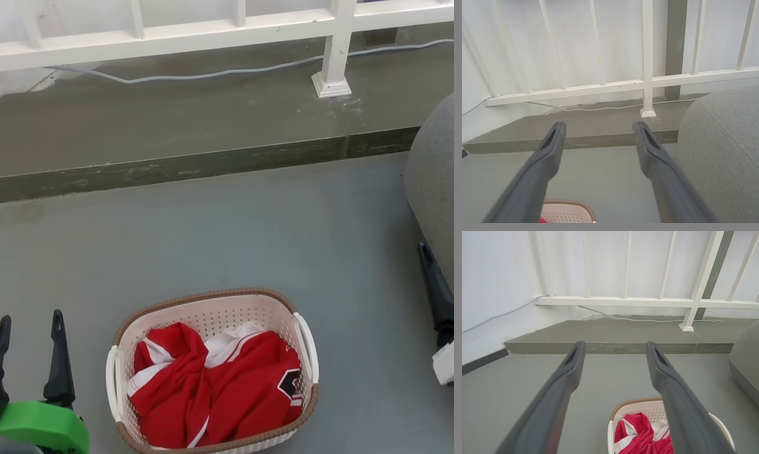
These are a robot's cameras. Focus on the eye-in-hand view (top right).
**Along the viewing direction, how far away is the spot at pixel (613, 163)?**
28.7 inches or so.

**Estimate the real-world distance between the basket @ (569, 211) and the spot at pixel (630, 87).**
Somewhere around 22.3 inches.

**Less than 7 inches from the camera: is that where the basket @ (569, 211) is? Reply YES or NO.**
NO

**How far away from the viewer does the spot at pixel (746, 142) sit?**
I'd say 12.9 inches.

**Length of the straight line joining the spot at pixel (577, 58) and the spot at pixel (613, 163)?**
~24.8 inches

